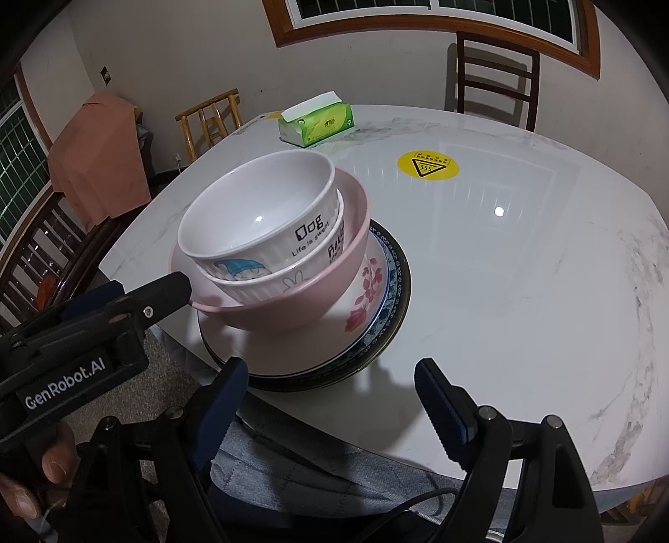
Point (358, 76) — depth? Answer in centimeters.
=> Close to 88.3 centimeters.
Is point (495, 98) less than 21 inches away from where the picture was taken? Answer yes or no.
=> no
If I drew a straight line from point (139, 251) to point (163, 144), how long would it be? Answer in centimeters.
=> Roughly 207.1 centimeters in a straight line.
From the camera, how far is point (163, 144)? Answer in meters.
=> 1.644 meters from the camera.
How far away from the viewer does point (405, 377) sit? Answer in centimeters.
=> It's roughly 18.6 centimeters from the lens.
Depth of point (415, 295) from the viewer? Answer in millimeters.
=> Point (415, 295) sits about 224 millimeters away.
